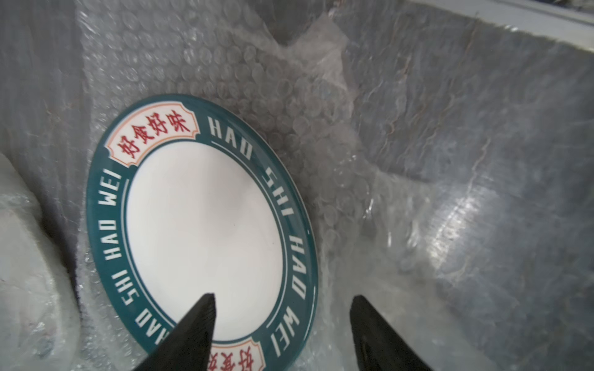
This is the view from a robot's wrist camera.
Q: Find: distance between gripper tips and the bubble wrap sheet near <201, 48>. I need it in centimeters.
A: 15.5 cm
Q: Give the lateral move that would center the gripper on the dinner plate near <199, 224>. I need it in centimeters.
A: 7.1 cm left
Q: How far is the dinner plate in front of your fingers, counting only the direction they point? I need it in centimeters.
A: 6.9 cm
